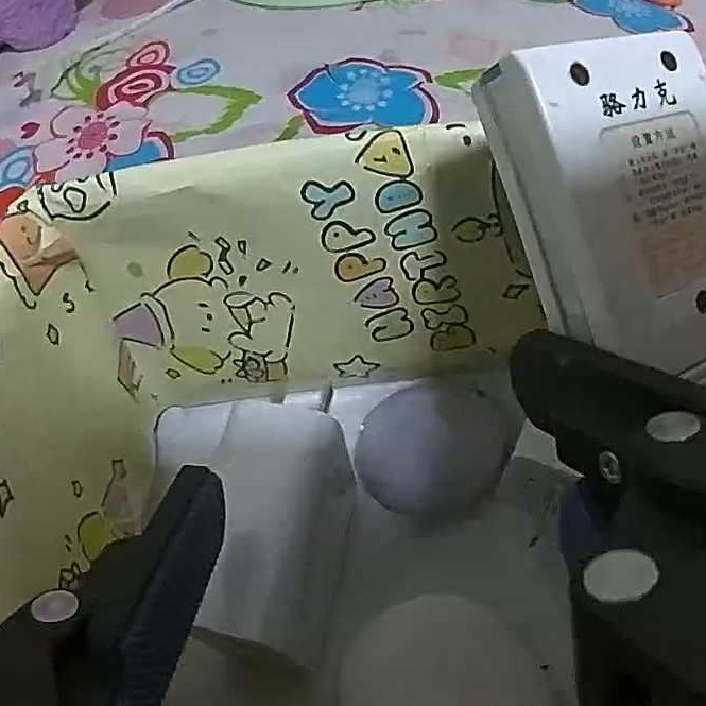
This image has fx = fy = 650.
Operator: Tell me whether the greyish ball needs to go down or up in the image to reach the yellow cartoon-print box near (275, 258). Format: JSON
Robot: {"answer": "up"}
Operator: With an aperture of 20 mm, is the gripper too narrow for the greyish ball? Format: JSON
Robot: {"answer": true}
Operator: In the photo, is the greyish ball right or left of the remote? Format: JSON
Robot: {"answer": "left"}
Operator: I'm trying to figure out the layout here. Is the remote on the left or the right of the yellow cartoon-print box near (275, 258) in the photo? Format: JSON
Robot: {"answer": "right"}
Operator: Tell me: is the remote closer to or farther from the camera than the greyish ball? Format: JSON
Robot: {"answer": "closer"}
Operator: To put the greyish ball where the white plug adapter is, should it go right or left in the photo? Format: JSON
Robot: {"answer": "left"}
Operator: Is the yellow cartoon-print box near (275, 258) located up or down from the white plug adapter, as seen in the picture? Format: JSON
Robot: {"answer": "up"}
